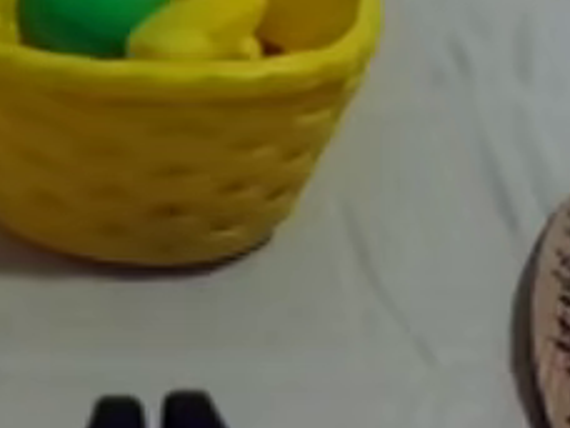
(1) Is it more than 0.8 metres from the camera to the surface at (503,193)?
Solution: No
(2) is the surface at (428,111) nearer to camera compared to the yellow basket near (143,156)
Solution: No
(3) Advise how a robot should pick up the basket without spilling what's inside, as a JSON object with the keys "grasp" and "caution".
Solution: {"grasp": "pinch the rim with one finger inside and one outside", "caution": "lift slowly and keep it level"}
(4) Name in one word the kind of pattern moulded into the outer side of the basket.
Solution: Woven
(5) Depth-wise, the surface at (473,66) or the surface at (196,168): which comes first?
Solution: The surface at (196,168)
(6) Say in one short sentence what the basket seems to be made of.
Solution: It seems to be made of moulded plastic.
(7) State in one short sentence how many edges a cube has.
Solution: A cube has twelve edges.
